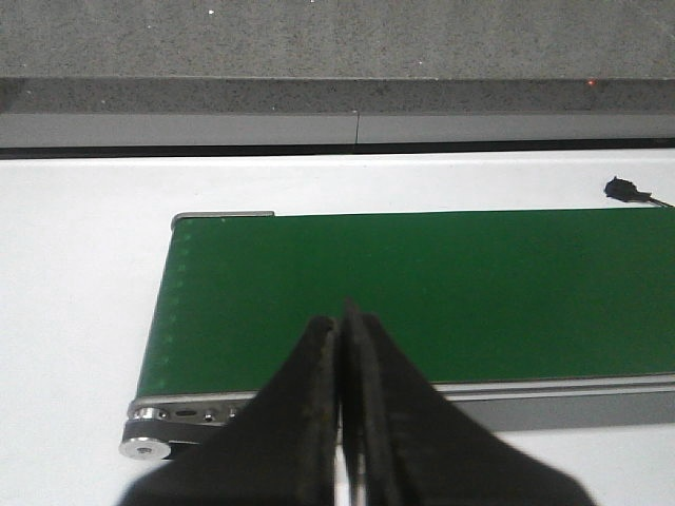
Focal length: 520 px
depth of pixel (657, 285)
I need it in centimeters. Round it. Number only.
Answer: 37
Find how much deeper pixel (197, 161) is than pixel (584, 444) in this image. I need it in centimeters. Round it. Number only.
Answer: 21
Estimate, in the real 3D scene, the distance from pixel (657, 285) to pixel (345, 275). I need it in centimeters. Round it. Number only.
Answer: 22
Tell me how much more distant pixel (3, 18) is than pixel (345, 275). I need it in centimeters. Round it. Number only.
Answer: 21
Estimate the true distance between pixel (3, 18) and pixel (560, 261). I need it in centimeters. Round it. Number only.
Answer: 63
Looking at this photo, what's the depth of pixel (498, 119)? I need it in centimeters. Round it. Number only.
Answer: 58
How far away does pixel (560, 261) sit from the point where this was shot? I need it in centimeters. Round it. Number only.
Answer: 39
